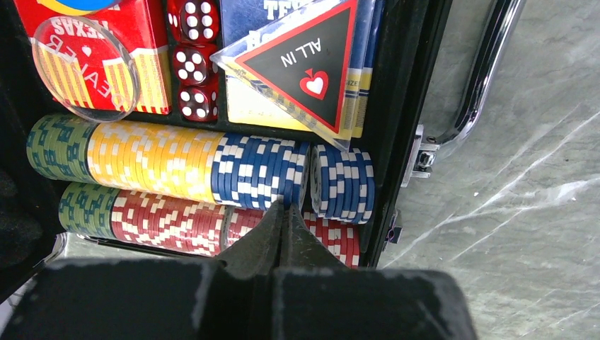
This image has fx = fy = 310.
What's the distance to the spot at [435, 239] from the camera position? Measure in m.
0.206 meters from the camera.

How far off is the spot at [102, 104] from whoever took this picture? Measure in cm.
Maybe 15.5 centimeters.

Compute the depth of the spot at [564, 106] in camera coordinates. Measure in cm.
Its depth is about 14.9 centimeters.

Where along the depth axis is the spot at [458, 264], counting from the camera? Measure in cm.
The spot at [458, 264] sits about 21.5 centimeters away.

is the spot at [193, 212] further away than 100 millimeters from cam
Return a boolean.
true

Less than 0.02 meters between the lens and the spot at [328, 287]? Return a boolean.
false

